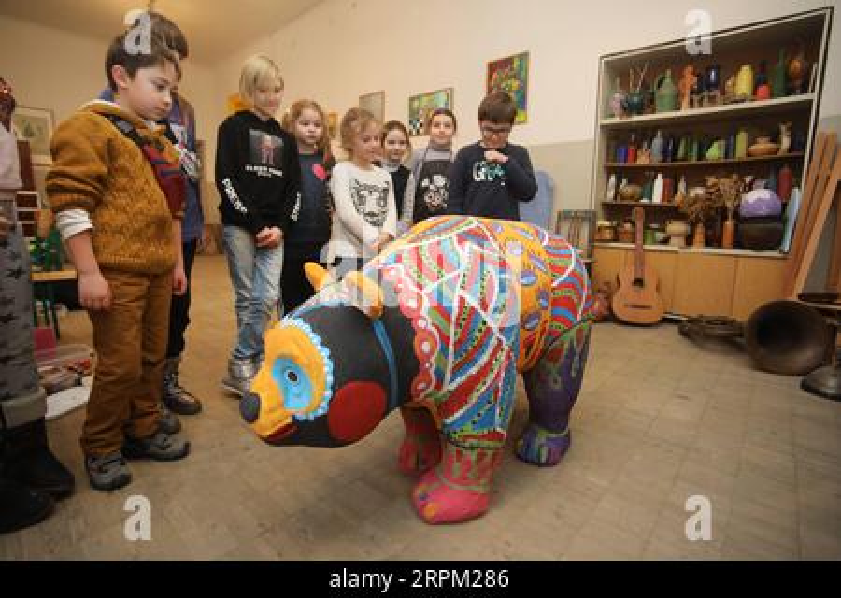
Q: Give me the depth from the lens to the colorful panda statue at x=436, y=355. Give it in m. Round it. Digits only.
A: 1.2
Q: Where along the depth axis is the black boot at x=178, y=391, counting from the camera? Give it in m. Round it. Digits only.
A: 2.0
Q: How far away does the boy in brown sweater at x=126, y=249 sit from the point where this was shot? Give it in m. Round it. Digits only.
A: 1.4
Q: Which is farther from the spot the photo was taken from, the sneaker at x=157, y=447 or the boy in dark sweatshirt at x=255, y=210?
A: boy in dark sweatshirt
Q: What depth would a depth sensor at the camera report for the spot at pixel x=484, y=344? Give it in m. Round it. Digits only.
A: 1.2
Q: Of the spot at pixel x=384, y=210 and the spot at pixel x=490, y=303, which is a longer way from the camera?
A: spot at pixel x=384, y=210
